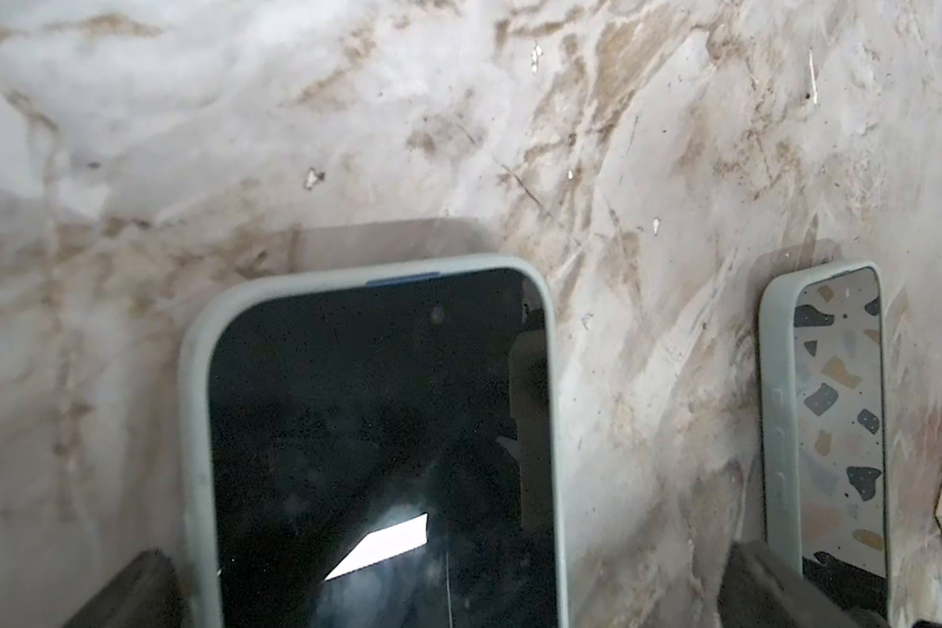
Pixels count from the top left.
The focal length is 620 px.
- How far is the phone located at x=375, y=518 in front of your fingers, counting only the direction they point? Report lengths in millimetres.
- 15 mm
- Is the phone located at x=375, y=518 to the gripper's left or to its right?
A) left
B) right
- A
